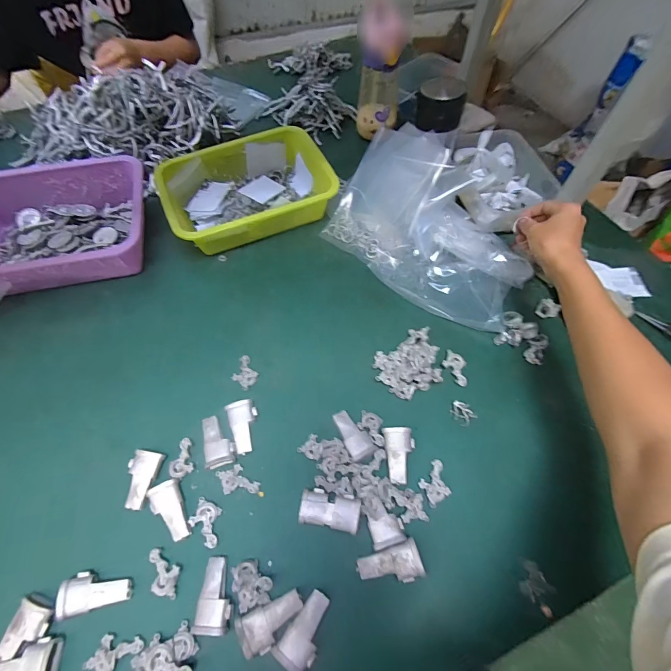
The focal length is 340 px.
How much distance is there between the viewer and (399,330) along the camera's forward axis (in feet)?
1.645

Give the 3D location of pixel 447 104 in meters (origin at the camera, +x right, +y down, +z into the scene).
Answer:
(0.152, -0.315, 0.491)

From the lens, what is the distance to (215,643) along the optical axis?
0.320 meters

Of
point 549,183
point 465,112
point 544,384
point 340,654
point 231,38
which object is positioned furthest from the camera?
point 231,38

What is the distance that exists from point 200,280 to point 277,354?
0.611ft

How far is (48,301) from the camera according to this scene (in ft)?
1.654

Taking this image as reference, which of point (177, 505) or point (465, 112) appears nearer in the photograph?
point (177, 505)

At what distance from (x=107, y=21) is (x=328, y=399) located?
102.7 centimetres

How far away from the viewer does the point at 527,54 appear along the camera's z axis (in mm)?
1964

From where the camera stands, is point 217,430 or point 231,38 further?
point 231,38

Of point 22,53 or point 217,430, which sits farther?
point 22,53

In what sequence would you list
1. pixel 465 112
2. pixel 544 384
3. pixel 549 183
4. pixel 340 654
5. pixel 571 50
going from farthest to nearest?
pixel 571 50 → pixel 465 112 → pixel 549 183 → pixel 544 384 → pixel 340 654

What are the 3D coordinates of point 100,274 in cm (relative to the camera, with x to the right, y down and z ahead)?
(-36.9, -9.3, 53.9)

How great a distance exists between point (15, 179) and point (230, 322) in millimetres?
500

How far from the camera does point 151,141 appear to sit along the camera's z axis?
0.629 m

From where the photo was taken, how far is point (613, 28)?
1627mm

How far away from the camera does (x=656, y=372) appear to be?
0.305 meters

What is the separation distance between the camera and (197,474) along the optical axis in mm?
401

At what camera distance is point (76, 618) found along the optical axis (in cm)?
32.8

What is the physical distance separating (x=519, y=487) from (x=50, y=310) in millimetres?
669

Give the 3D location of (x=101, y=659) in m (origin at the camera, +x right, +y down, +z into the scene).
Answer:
(-0.221, 0.307, 0.308)

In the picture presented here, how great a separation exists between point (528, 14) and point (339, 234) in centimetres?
212.9

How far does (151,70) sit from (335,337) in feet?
1.982
